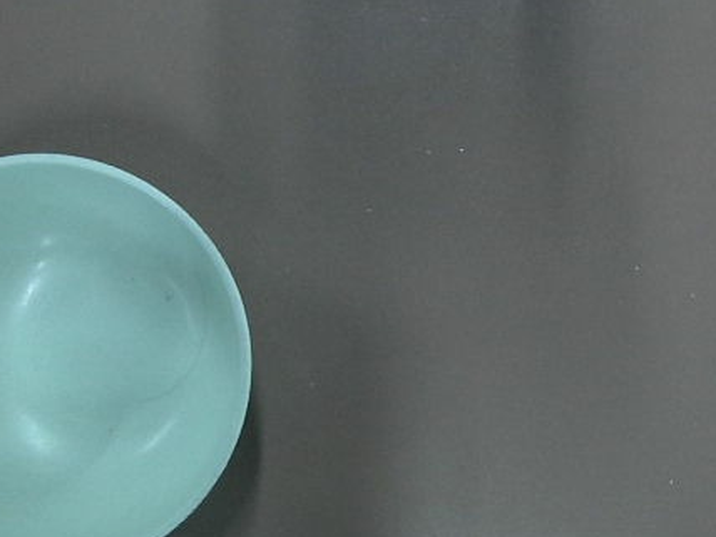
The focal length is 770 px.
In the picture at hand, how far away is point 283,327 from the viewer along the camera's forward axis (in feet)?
1.00

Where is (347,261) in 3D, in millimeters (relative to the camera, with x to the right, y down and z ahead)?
(-4, -3, 304)

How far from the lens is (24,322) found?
0.30 m

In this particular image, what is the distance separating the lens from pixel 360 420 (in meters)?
0.30

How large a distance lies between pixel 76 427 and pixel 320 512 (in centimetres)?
9.9

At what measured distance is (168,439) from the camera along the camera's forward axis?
0.965ft

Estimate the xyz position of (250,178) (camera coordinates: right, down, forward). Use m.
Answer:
(-0.042, -0.035, 0.306)

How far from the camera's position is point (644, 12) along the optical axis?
0.978 ft

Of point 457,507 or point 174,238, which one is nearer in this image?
point 174,238

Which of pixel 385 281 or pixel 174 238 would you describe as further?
pixel 385 281

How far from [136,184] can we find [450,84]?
126mm

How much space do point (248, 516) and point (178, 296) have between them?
0.09m

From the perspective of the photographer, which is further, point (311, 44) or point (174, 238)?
point (311, 44)

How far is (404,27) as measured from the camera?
0.30 metres

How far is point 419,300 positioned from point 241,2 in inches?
5.35

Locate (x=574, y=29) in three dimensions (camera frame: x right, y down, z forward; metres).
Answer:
(0.085, -0.094, 0.300)

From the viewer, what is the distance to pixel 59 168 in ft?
0.84

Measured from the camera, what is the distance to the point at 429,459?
30.1 centimetres

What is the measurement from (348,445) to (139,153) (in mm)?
141

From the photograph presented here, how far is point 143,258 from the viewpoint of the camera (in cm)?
29.7

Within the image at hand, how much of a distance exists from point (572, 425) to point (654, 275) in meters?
0.07
